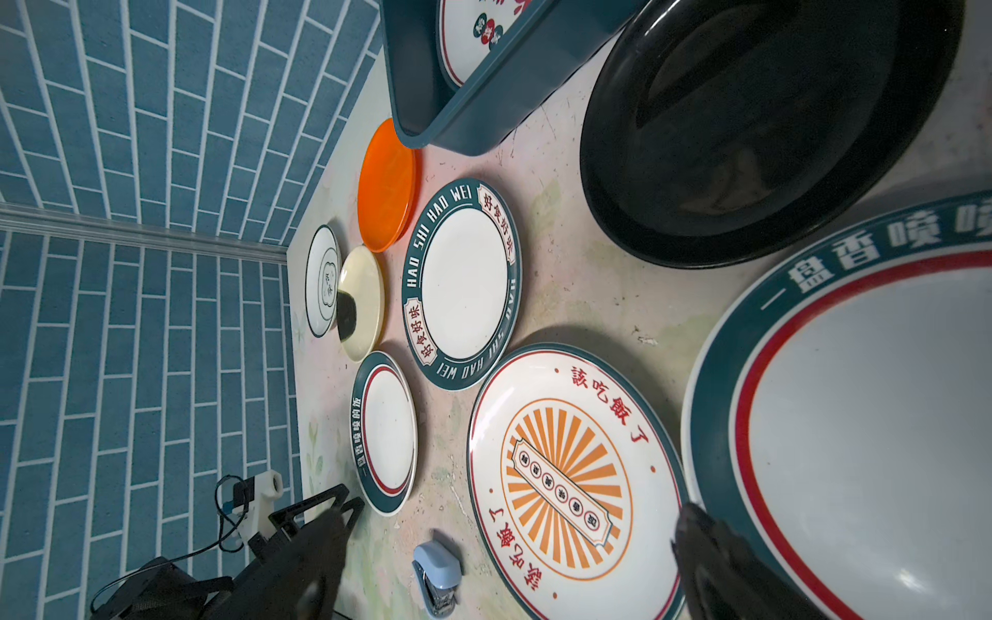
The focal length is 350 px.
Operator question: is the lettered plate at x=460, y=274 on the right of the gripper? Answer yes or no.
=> No
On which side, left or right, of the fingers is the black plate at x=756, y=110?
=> Right
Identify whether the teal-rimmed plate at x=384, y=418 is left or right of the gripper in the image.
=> Left
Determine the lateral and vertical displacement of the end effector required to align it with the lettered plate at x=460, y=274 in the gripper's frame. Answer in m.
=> Left 0.039 m and down 0.026 m
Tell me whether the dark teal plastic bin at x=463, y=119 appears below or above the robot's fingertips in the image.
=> Above
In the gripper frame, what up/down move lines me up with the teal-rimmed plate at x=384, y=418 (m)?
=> Down 0.221 m
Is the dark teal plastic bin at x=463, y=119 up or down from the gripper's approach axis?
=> Up
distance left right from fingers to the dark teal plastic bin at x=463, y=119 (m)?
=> Left 0.026 m
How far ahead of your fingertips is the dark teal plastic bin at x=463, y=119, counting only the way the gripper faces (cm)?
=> 22.2 cm
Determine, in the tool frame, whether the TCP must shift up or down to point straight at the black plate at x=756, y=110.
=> Up
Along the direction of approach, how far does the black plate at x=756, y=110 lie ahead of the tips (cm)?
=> 12.9 cm
